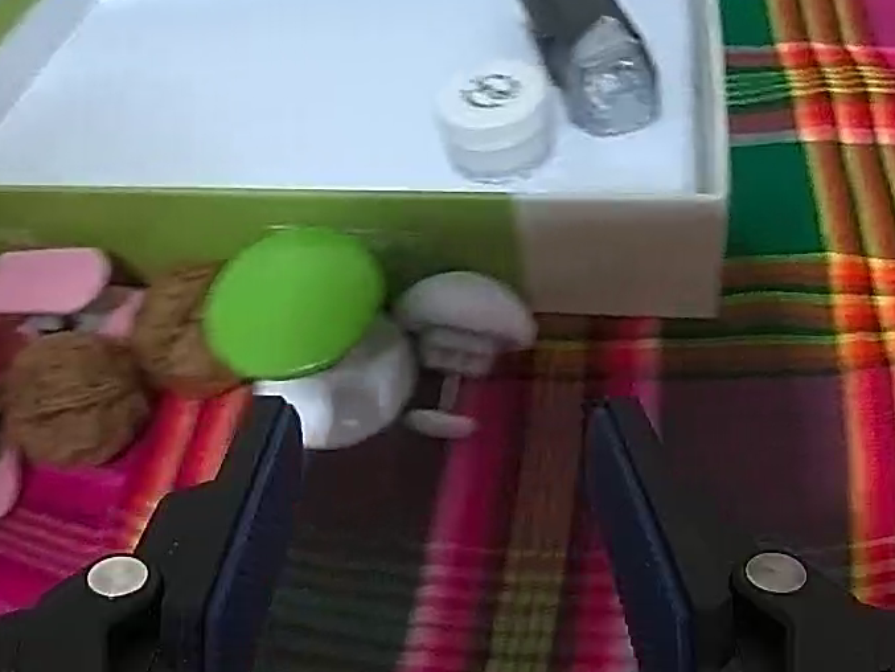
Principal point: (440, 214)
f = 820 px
Compute the position of the green lid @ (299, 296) relative to the camera in m. Axis convention: x right, y down, z forward.
Answer:
-0.025, 0.015, 0.144
